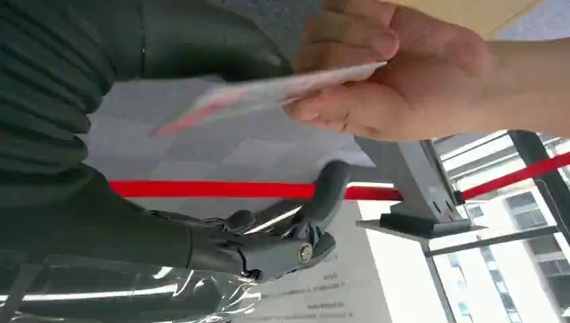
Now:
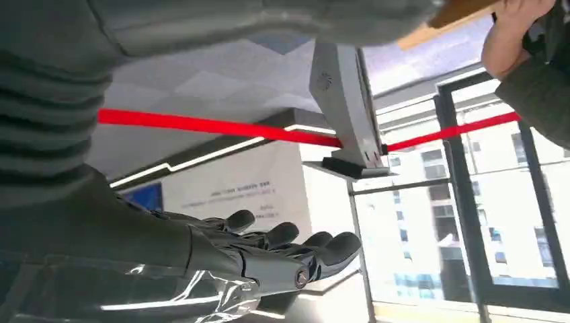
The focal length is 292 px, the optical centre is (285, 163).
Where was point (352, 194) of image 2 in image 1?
[429, 255]
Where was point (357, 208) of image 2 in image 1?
[439, 270]
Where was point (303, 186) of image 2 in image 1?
[368, 249]
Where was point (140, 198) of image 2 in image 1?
hidden
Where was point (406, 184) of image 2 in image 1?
[495, 237]
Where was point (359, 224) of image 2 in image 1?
[444, 289]
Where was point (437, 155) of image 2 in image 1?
[529, 199]
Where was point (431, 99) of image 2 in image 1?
[506, 134]
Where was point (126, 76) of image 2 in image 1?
[177, 153]
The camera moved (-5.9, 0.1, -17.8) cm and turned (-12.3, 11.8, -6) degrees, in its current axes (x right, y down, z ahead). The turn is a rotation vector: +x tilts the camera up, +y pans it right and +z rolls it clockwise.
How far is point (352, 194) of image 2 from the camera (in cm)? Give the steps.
Match in image 1: (429, 255)
Lens distortion: small
Corrected for the turn = (429, 255) rotated by (12.3, -11.8, 6) degrees = (350, 195)
Disparity in x = 350 - 352 = -2 px, too small to triangulate
Depth ~ 417.0 cm
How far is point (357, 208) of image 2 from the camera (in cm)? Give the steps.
Match in image 1: (439, 270)
Lens distortion: small
Corrected for the turn = (439, 270) rotated by (12.3, -11.8, 6) degrees = (356, 208)
Disparity in x = 356 - 357 = -1 px, too small to triangulate
Depth ~ 415.5 cm
